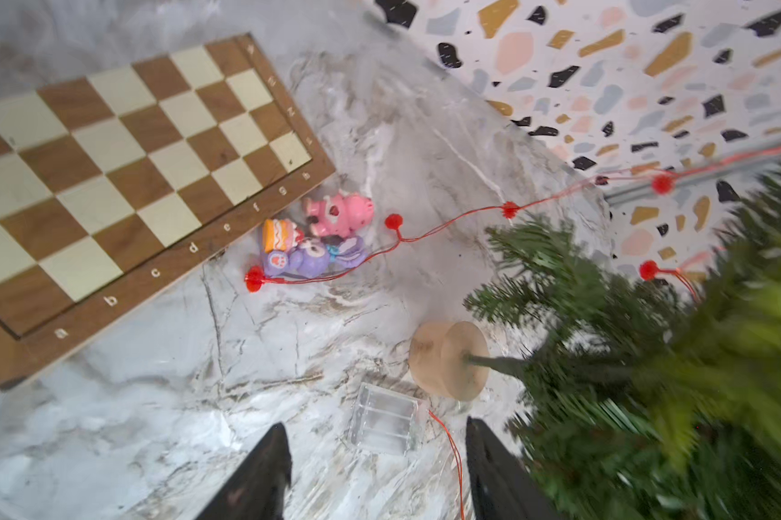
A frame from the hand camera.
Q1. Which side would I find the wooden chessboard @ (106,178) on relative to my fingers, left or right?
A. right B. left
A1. B

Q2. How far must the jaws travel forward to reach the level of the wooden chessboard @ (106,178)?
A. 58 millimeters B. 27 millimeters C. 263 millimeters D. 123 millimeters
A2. D

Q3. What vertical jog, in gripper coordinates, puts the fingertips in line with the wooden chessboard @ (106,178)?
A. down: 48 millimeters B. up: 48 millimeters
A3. B

